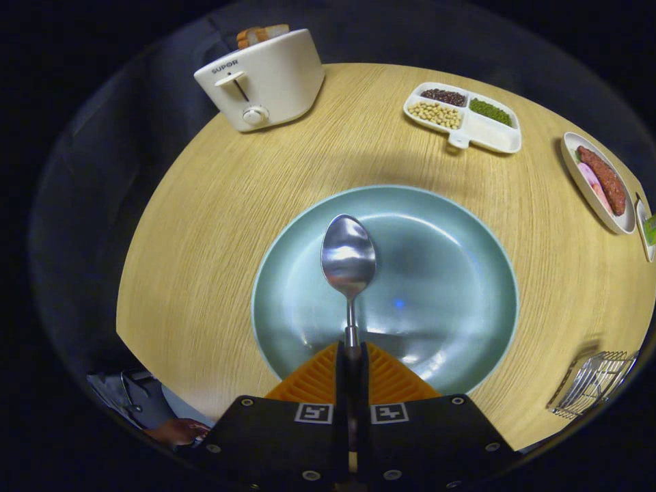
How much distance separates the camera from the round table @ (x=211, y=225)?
255 millimeters
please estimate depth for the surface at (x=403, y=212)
185 millimeters
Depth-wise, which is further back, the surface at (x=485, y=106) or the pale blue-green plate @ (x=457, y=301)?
The surface at (x=485, y=106)
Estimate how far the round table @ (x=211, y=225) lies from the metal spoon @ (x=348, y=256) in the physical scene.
186 millimeters
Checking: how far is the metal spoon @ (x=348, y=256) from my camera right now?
173 millimeters
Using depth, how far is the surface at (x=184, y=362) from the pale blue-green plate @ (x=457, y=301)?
322 millimeters
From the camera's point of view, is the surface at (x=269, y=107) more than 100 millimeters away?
Yep
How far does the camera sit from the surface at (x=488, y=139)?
194 millimeters
